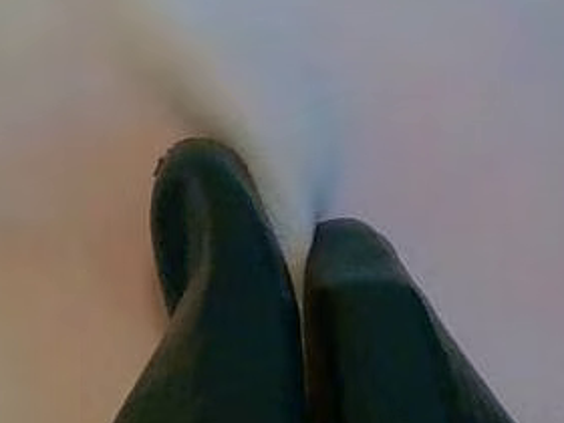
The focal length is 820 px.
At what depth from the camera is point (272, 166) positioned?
0.098m

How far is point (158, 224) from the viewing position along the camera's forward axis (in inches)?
4.13

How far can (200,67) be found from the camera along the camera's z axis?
11.2cm

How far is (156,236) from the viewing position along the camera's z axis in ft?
0.348

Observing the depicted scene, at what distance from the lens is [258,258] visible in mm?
80

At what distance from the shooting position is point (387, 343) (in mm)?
70

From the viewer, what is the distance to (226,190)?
91 mm

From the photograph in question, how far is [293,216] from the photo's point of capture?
0.106 m
